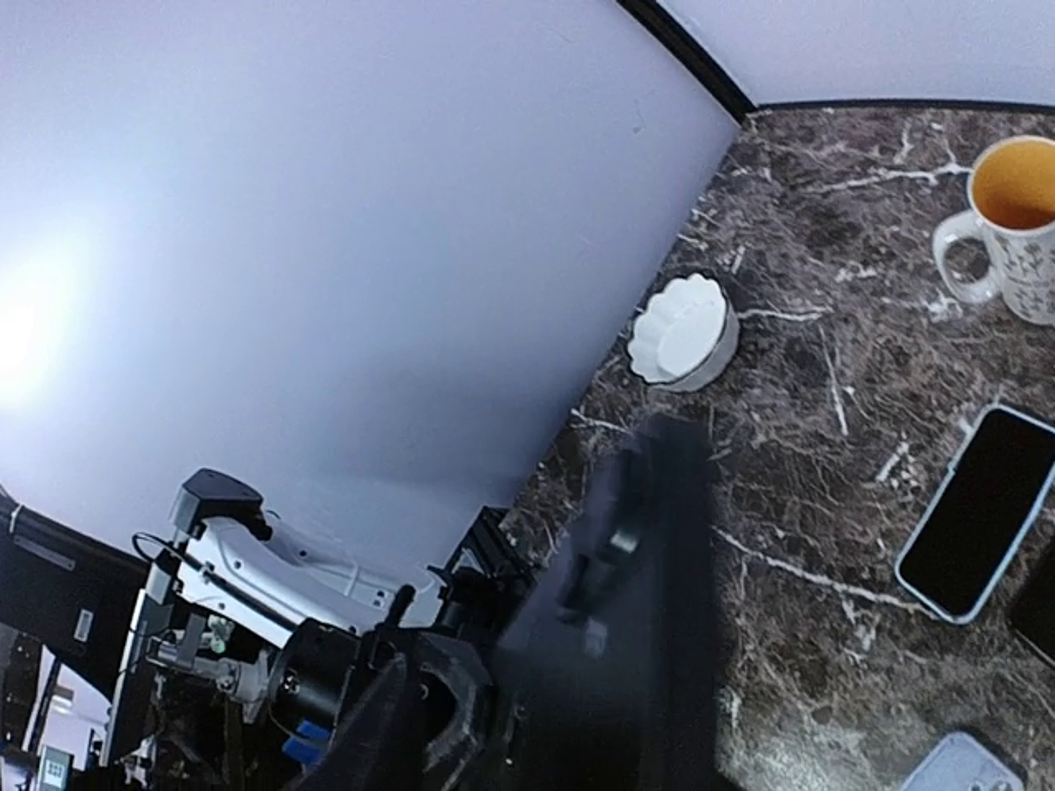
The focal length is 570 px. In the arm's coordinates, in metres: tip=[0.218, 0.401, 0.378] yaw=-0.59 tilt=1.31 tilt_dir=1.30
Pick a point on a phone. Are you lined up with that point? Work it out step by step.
Phone: at (983, 510)
Going straight down, the gripper lands at: (928, 700)
Offset right in the image ~ 0.082 m
Offset up in the image ~ 0.110 m
Image right, in the arm's axes = (cos(yaw), sin(yaw)) = (cos(-0.59), sin(-0.59)) = (0.831, -0.556)
Image up, in the arm's axes = (-sin(yaw), cos(yaw)) = (0.556, 0.831)
Move = offset right * image right + offset up * image up = 0.082 * (0.831, -0.556) + 0.110 * (0.556, 0.831) = (0.129, 0.046) m
Target = tip + move = (0.218, 0.401) + (0.129, 0.046) = (0.347, 0.447) m
Length of the move = sqrt(0.129**2 + 0.046**2) = 0.137 m
Lined up (within 0.02 m)? 0.137 >= 0.02, so no
